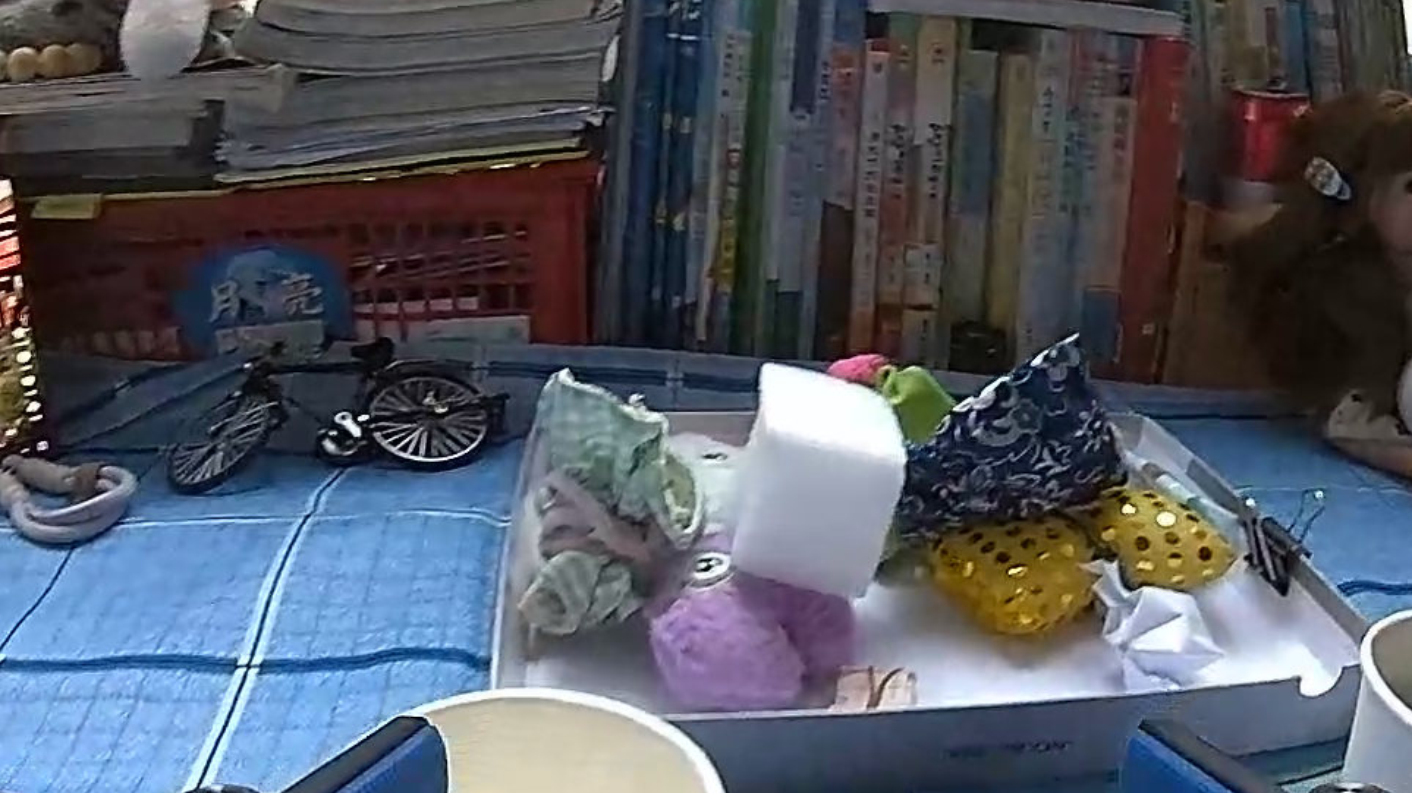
Poking the blue checked cloth at pixel (248, 628) so it moves toward the image's vertical centre line: left or right side?
[A] right [B] left
Answer: [B] left
If a spotlight crossed the photo starting at the right edge, would it light the blue checked cloth at pixel (248, 628) after or before lighting the centre?
[A] before [B] after
Answer: [B] after
From the middle of the image, which direction, left or right, should a sideways sweep go so that it meets the white tray at pixel (1046, 707) on its way to the border?
[A] left [B] right
Answer: [B] right
Would panning the wrist camera slightly right bring the white tray at pixel (1046, 707) nearer the image centre?
[A] no [B] yes
Answer: [B] yes
